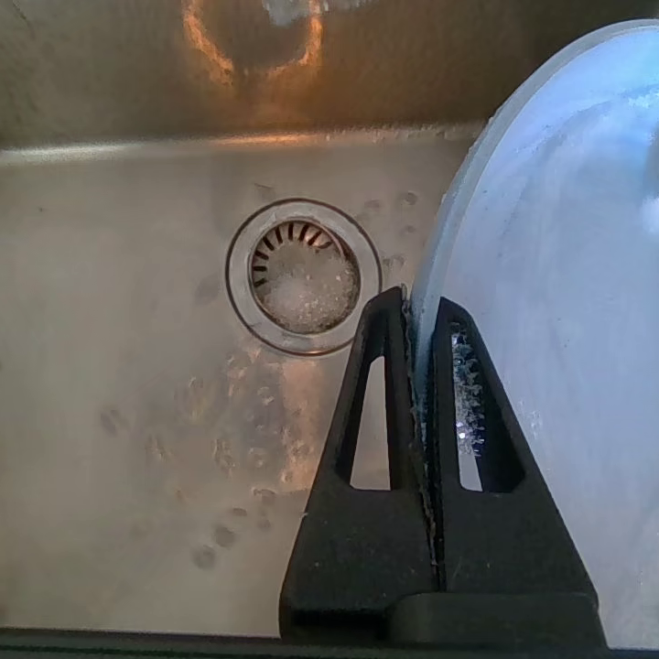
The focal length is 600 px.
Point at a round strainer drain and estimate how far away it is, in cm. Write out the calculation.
Position in the image: (302, 259)
Endpoints: (264, 340), (336, 209)
Apparent span = sqrt((336 - 264)**2 + (340 - 209)**2) = 149 px
Actual span ~ 10.6 cm
Depth = focal length * actual span / apparent span = 600 * 10.6 / 149 = 42.7 cm
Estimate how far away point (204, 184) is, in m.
0.395
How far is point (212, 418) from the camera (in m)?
0.385
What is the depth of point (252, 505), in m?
0.387
